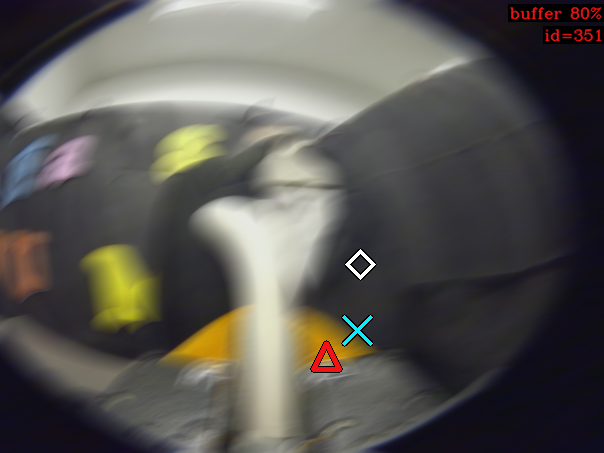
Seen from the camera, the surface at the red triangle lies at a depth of 8 centimeters.
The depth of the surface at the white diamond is 31 centimeters.
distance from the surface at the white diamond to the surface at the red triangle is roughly 24 centimeters
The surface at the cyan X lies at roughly 28 centimeters from the camera.
